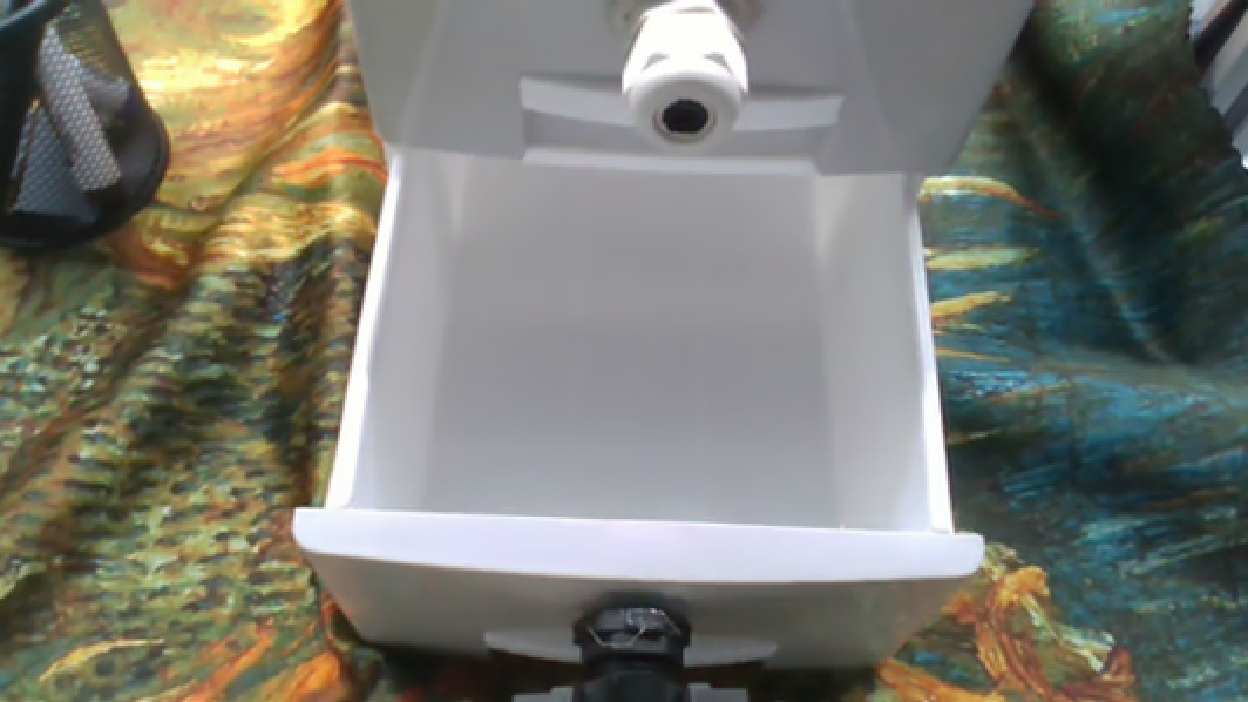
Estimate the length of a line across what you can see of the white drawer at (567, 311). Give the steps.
Actual size ~ 15.2 cm
Edges: (366, 294), (931, 344)
Size in the image = sqrt((931 - 366)**2 + (344 - 294)**2) = 567 px
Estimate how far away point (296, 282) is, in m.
0.363
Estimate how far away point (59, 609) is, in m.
0.311
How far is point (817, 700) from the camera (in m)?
0.315
